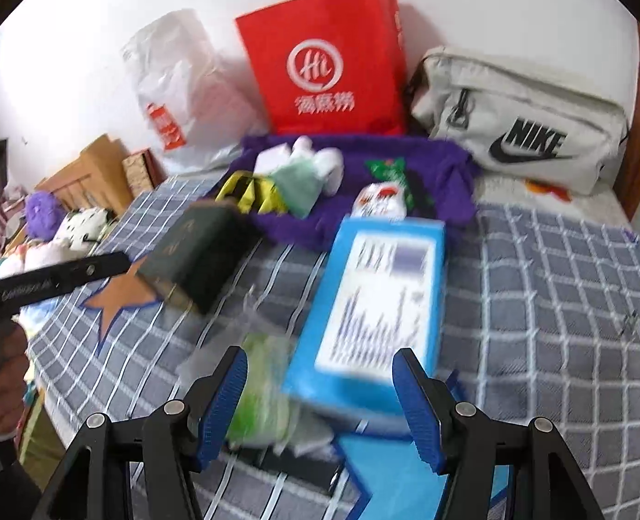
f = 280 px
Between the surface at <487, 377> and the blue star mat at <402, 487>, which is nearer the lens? blue star mat at <402, 487>
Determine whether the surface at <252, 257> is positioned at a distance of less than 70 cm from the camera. yep
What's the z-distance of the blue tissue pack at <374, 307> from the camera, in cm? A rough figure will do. 18
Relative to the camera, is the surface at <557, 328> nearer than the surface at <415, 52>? yep
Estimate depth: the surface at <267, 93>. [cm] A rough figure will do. 41
